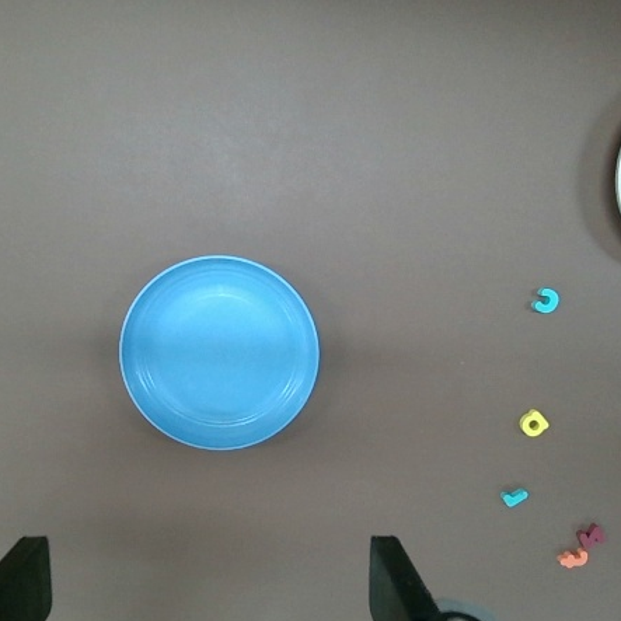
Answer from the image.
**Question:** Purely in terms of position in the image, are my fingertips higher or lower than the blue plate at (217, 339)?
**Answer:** lower

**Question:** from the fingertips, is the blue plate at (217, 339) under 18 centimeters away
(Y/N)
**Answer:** N

